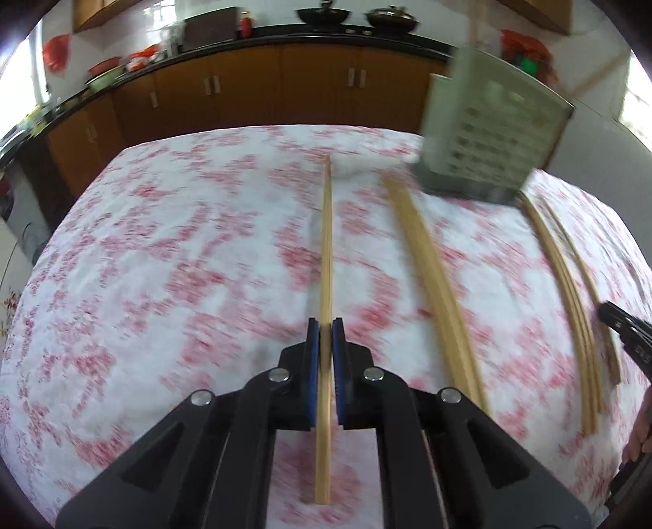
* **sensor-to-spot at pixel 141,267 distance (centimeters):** 14.2
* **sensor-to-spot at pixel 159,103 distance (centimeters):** 95.5
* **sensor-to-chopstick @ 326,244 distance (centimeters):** 15.6
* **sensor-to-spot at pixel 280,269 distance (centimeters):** 14.8
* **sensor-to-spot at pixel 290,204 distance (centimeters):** 18.4
